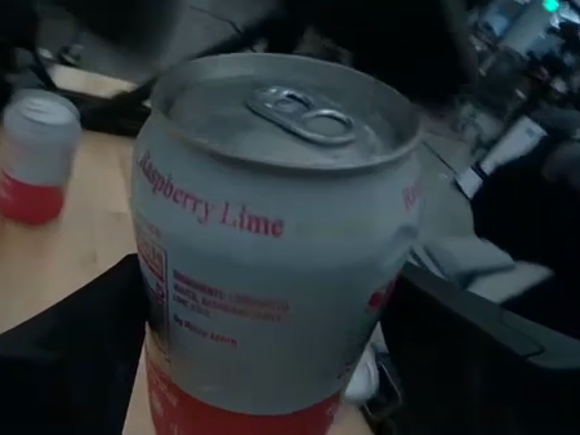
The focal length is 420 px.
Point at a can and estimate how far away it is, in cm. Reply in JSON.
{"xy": [275, 177], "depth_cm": 7.0}
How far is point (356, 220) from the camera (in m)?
0.073
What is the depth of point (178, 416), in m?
0.102
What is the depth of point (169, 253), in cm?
7.7
